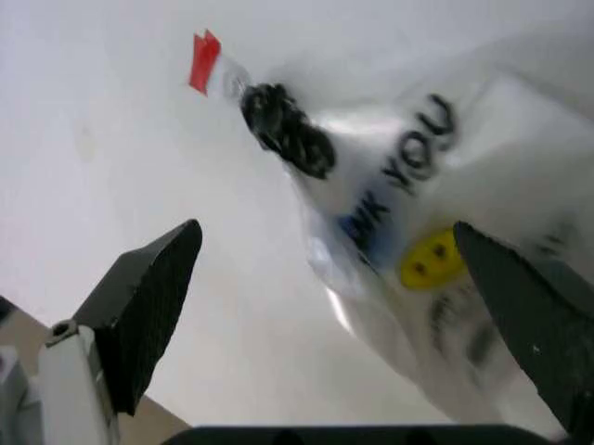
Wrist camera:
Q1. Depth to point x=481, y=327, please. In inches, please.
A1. approx. 13.4 in

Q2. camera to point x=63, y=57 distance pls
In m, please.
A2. approx. 0.414 m

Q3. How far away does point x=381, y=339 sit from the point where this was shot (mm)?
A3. approx. 334 mm

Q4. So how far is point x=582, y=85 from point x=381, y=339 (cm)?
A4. approx. 24.9 cm

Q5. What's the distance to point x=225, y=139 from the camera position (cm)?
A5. approx. 39.1 cm

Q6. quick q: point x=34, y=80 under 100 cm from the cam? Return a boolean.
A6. true

